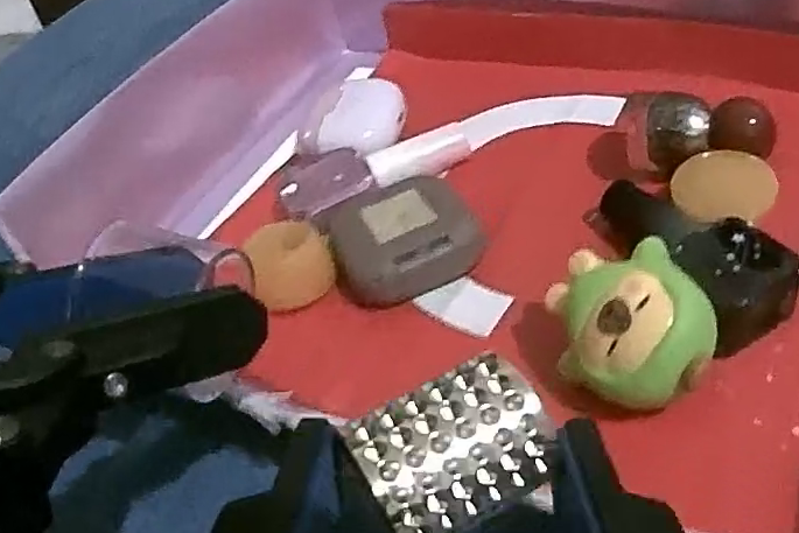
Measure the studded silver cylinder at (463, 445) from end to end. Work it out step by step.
Real size: about 2.6 cm
Edge pixels: (373, 496), (541, 402)
Size in pixels = sqrt((541 - 373)^2 + (496 - 402)^2) = 193 px
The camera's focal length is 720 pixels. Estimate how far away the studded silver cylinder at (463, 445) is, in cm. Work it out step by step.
Depth = focal length * real size / size in pixels = 720 * 2.6 / 193 = 9.7 cm
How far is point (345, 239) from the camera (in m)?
0.23
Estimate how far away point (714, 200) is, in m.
0.21
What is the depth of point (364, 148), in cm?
27.3
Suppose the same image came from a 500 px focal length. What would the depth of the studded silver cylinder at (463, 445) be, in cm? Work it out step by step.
Depth = focal length * real size / size in pixels = 500 * 2.6 / 193 = 6.7 cm
